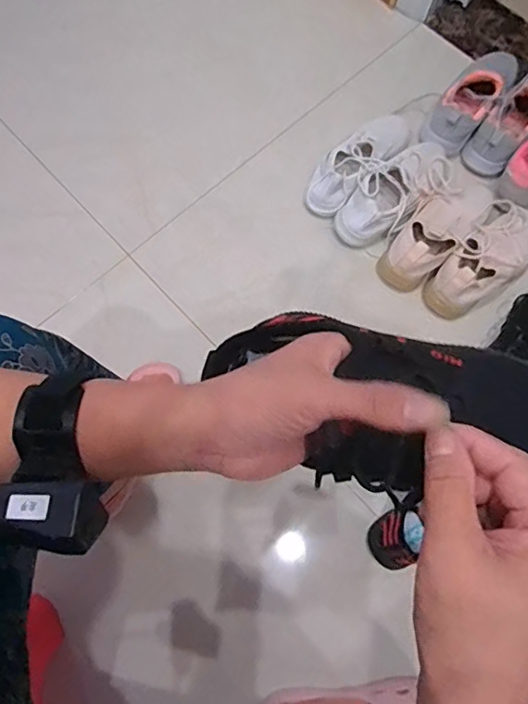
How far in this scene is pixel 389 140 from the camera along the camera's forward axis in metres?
0.96

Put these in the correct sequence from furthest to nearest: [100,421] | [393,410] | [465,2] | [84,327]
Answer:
[465,2]
[84,327]
[100,421]
[393,410]

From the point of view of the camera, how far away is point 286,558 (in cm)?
78.7

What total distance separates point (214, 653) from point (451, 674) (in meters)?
0.62

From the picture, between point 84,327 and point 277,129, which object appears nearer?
point 84,327

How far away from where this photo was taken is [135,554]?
2.538ft

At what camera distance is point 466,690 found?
218 mm

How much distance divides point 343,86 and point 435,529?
3.295ft

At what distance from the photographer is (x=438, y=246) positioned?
2.949 ft

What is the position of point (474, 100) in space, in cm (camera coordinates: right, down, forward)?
(35.6, -43.3, 95.7)

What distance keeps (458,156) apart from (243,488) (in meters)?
0.69

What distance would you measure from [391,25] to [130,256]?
0.71 metres

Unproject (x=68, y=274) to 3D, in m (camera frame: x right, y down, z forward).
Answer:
(-0.339, -0.133, 0.888)

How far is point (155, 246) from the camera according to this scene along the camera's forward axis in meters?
0.93

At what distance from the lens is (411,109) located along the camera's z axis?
40.89 inches

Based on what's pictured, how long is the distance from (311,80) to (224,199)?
1.050 ft

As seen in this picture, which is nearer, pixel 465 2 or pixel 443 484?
pixel 443 484

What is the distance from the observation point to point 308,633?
0.74 m

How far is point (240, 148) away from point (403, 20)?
1.458ft

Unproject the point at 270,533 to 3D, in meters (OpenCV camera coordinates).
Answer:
(0.005, 0.266, 0.799)

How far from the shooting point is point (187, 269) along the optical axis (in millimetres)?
914

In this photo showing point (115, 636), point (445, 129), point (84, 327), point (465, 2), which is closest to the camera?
point (115, 636)

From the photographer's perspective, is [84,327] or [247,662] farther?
[84,327]
